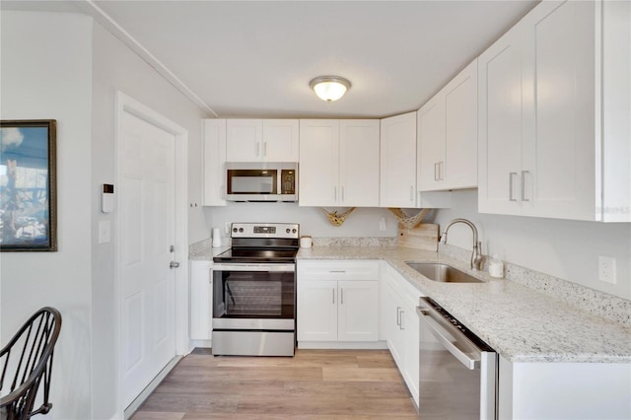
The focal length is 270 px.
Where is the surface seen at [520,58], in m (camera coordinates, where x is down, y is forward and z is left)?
(-0.73, 1.31, -0.98)

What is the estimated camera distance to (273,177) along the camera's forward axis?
2.86 m

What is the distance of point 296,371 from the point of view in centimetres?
231

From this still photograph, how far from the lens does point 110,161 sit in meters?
1.59

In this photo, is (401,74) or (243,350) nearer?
(401,74)

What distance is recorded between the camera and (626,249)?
114 centimetres

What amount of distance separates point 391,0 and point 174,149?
2.02m

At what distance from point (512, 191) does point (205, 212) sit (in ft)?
9.10

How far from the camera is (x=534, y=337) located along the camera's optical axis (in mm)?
1025

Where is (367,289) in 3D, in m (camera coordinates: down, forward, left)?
(0.76, 2.61, -0.50)

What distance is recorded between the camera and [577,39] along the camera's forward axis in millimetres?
1016

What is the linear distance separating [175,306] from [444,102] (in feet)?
9.35

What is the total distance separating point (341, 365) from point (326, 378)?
0.22m

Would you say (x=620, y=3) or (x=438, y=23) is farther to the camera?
(x=438, y=23)

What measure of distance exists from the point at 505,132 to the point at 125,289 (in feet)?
7.98

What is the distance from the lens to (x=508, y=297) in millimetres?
1474

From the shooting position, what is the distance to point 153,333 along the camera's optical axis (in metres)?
2.13

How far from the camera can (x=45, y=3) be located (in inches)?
53.0

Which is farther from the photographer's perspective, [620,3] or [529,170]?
[529,170]

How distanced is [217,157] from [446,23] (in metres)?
2.29

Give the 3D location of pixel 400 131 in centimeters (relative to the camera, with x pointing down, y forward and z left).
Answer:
(-79, 274, -86)

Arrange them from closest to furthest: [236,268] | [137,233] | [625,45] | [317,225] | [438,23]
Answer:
[625,45]
[438,23]
[137,233]
[236,268]
[317,225]

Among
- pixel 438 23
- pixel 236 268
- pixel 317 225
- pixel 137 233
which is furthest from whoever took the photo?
pixel 317 225
